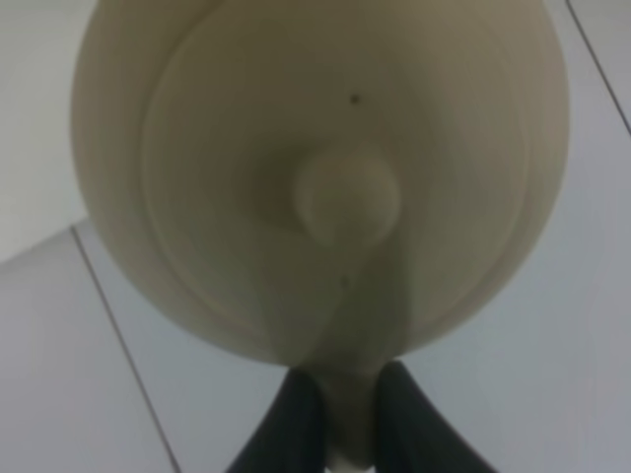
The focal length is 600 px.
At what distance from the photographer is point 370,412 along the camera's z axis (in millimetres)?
111

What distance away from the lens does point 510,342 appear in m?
0.436

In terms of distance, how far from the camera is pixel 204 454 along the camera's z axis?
1.453 feet

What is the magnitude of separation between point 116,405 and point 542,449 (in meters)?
0.312

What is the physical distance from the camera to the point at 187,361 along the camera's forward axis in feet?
1.474

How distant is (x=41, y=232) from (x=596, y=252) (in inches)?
15.51

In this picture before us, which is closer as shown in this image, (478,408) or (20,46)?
(20,46)

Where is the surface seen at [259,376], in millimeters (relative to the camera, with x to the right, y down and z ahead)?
(-43, 103, 444)

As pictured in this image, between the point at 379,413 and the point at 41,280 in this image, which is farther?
the point at 41,280

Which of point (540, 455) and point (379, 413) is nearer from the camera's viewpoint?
point (379, 413)

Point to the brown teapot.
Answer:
[315,149]

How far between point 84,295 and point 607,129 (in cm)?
39.7

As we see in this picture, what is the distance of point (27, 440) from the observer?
45.3 cm

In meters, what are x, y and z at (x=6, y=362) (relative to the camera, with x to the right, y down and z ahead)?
(-0.234, 0.094, 0.456)

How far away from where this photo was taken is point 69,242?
1.506ft

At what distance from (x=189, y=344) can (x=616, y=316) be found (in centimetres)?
30.8

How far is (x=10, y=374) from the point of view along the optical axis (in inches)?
17.92

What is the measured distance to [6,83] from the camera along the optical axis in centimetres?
21.4
